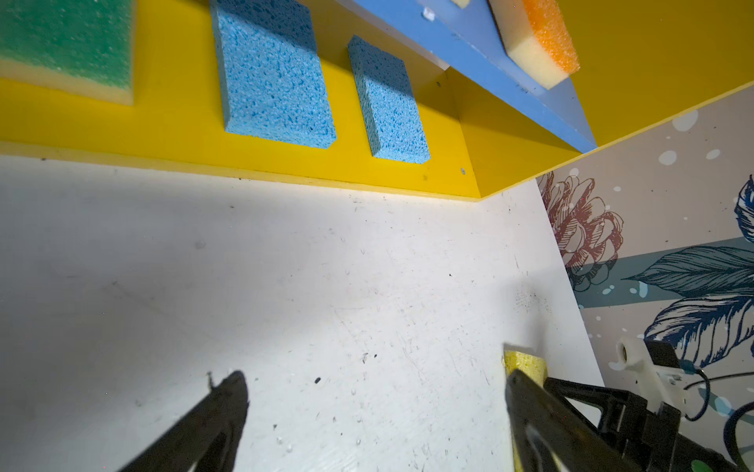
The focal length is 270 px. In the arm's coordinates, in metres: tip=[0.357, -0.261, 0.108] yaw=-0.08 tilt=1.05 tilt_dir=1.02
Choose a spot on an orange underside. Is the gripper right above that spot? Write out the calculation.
Orange underside: at (546, 17)
Where the gripper would land: (274, 373)
Offset right in the image ~ 0.059 m
Offset up in the image ~ 0.162 m
Image right, in the arm's axes = (cos(yaw), sin(yaw)) = (cos(-0.08), sin(-0.08)) = (0.997, -0.080)
Image up, in the arm's axes = (-sin(yaw), cos(yaw)) = (0.080, 0.997)
Move = offset right * image right + offset up * image up = 0.059 * (0.997, -0.080) + 0.162 * (0.080, 0.997) = (0.072, 0.157) m
Target = tip + move = (0.357, -0.261) + (0.072, 0.157) = (0.429, -0.104) m
Distance to move = sqrt(0.072**2 + 0.157**2) = 0.173 m
Lined up (within 0.02 m)? 0.173 >= 0.02, so no
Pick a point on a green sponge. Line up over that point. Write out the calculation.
Green sponge: at (66, 41)
Where the gripper would land: (274, 373)
Offset right in the image ~ -0.126 m
Offset up in the image ~ 0.129 m
Image right, in the arm's axes = (cos(yaw), sin(yaw)) = (cos(-0.08), sin(-0.08)) = (0.997, -0.080)
Image up, in the arm's axes = (-sin(yaw), cos(yaw)) = (0.080, 0.997)
Move = offset right * image right + offset up * image up = -0.126 * (0.997, -0.080) + 0.129 * (0.080, 0.997) = (-0.115, 0.139) m
Target = tip + move = (0.357, -0.261) + (-0.115, 0.139) = (0.242, -0.122) m
Distance to move = sqrt((-0.115)**2 + 0.139**2) = 0.180 m
Lined up before moving (within 0.02 m)? 0.180 >= 0.02, so no
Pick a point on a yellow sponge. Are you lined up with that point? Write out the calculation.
Yellow sponge: at (538, 43)
Where the gripper would land: (274, 373)
Offset right in the image ~ 0.060 m
Offset up in the image ~ 0.152 m
Image right, in the arm's axes = (cos(yaw), sin(yaw)) = (cos(-0.08), sin(-0.08)) = (0.997, -0.080)
Image up, in the arm's axes = (-sin(yaw), cos(yaw)) = (0.080, 0.997)
Move = offset right * image right + offset up * image up = 0.060 * (0.997, -0.080) + 0.152 * (0.080, 0.997) = (0.072, 0.147) m
Target = tip + move = (0.357, -0.261) + (0.072, 0.147) = (0.429, -0.114) m
Distance to move = sqrt(0.072**2 + 0.147**2) = 0.164 m
Lined up (within 0.02 m)? 0.164 >= 0.02, so no
